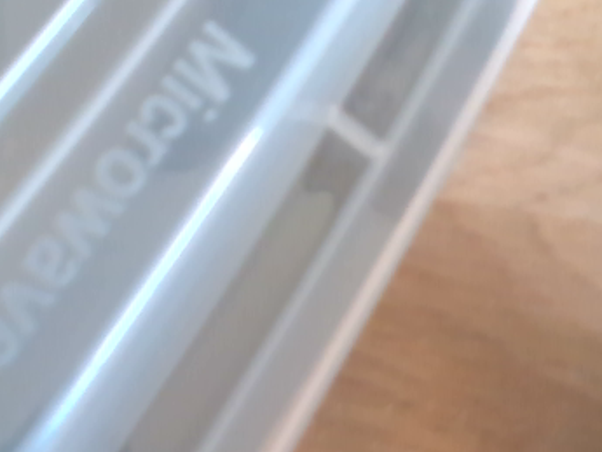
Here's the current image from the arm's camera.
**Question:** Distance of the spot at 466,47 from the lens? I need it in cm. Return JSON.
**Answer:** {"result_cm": 12}

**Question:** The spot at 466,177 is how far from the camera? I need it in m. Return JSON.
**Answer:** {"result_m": 0.18}

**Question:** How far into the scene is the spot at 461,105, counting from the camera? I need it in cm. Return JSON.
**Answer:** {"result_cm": 11}

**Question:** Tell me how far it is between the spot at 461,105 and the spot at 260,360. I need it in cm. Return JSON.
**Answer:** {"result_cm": 4}

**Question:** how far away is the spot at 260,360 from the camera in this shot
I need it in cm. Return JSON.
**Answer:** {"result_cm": 10}

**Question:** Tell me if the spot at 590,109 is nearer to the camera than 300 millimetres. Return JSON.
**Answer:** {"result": true}

